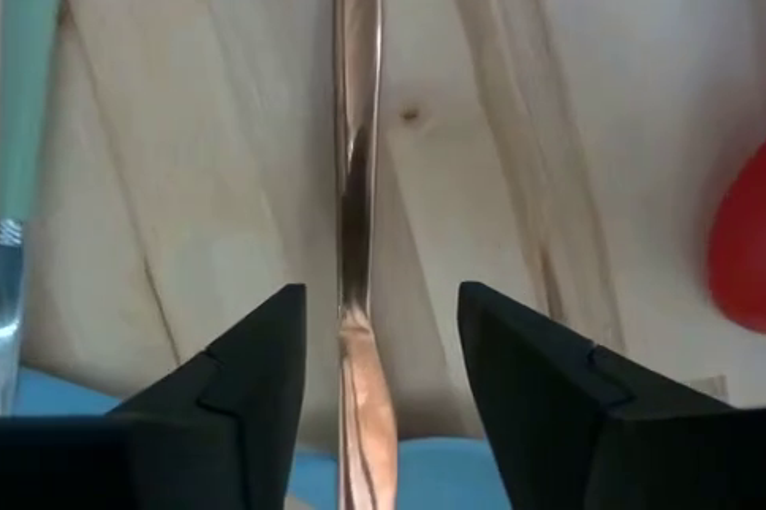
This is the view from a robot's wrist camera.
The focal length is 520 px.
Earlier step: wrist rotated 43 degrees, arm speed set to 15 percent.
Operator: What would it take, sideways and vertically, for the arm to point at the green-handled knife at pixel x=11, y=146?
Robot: left: 4.8in, up: 0.8in
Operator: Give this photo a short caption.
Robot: Gripper above shiny cutlery on wood
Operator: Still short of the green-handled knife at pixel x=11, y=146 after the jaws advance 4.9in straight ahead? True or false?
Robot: false
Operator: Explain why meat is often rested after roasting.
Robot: Resting lets the meat hold on to more of its juices when it is cut.
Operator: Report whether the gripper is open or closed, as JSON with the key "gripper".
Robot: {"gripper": "open"}
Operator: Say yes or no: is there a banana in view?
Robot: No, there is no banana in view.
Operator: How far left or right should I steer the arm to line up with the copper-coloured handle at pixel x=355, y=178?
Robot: left: 0.3in
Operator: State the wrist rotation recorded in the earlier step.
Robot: 43 degrees
